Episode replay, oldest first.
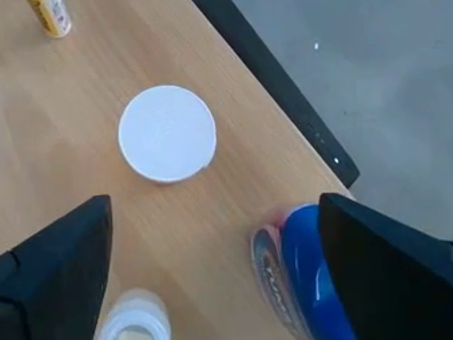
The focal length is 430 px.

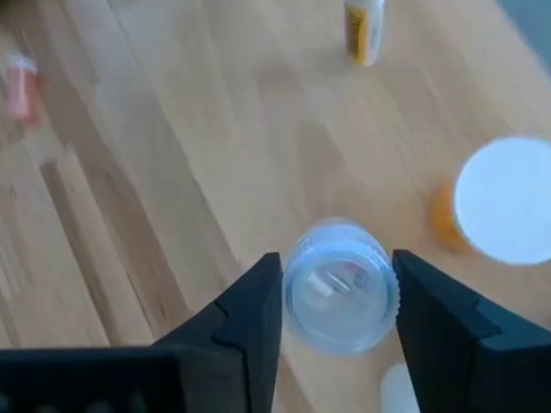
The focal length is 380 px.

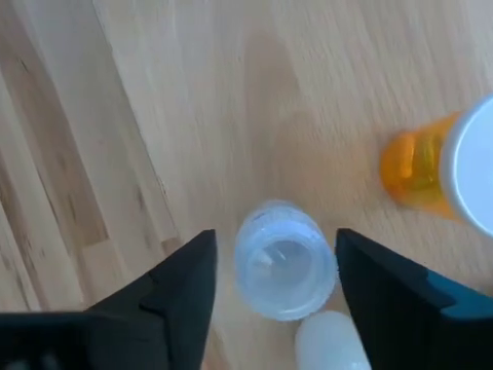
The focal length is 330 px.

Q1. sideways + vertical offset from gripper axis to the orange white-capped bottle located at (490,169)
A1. right by 58 millimetres, up by 27 millimetres

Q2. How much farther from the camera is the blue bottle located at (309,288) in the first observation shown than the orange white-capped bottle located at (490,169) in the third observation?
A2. 77 millimetres

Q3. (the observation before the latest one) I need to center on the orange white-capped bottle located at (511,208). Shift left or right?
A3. right

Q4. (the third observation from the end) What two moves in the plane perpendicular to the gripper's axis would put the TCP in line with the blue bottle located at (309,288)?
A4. right by 41 millimetres, down by 60 millimetres

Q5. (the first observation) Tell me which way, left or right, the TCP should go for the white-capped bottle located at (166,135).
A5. left

